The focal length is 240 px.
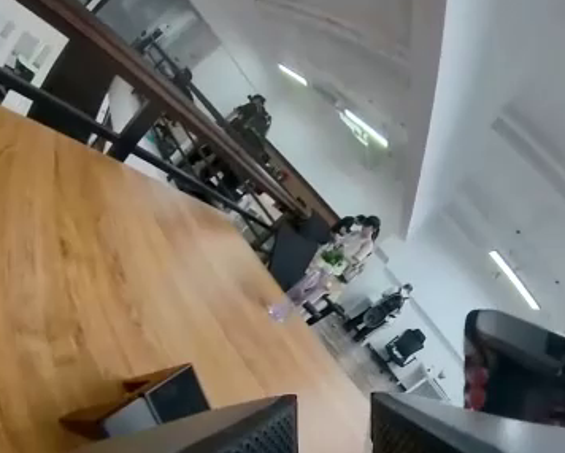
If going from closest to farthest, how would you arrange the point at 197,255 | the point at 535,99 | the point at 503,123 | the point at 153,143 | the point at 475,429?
the point at 475,429 < the point at 197,255 < the point at 535,99 < the point at 503,123 < the point at 153,143

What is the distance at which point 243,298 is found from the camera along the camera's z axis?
0.648 metres

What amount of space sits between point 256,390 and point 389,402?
1.358ft

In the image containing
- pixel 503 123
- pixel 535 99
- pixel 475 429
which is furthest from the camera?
pixel 503 123

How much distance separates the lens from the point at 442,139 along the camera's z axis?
178.2 cm

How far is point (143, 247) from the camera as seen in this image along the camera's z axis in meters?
0.476

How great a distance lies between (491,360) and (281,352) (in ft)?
1.748

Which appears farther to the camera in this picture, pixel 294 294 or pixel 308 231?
pixel 308 231

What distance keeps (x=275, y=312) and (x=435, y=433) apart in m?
0.690

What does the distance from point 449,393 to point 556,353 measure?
488.6cm

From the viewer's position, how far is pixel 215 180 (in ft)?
8.689

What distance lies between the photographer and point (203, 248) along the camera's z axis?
68.5 cm

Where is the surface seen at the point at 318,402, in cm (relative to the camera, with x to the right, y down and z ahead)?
(7.0, 43.5, 49.1)

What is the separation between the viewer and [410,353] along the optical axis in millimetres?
3450

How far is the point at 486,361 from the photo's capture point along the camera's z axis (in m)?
0.115

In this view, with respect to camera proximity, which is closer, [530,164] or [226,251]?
[226,251]

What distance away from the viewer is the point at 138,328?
0.320 m

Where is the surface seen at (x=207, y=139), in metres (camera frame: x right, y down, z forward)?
(-0.281, -0.323, 0.906)

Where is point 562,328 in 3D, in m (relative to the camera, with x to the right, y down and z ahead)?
(4.824, 1.558, 2.132)

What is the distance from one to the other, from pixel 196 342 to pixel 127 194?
15.54 inches

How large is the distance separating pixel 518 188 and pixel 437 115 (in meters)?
1.984

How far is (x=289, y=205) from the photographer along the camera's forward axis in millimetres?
1474

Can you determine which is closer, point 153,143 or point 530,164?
point 530,164
